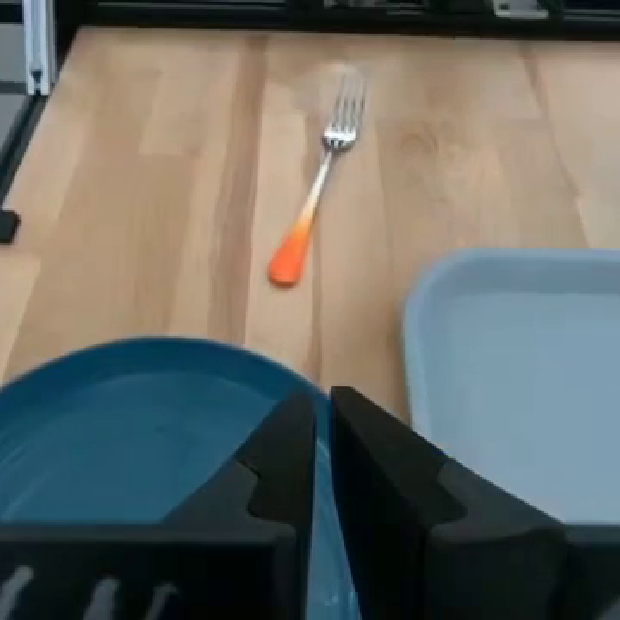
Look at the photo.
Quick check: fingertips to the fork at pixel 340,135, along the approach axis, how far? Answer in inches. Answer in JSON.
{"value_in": 14.0}
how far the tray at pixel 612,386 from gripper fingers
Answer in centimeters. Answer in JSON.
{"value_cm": 28.0}
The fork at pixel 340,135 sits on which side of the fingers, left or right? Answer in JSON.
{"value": "right"}
